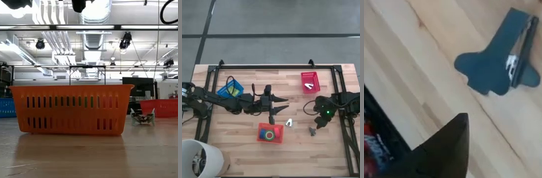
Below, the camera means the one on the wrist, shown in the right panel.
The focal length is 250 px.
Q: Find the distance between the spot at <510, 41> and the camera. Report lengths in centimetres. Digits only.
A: 13.3
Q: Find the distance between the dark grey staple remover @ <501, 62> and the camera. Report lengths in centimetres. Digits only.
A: 13.3
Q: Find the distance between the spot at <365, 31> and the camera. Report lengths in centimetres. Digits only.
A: 30.7
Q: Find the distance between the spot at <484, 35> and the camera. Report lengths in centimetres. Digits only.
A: 17.9
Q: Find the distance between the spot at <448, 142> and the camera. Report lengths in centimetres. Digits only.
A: 7.8
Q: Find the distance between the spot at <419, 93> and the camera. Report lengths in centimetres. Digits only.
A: 27.9
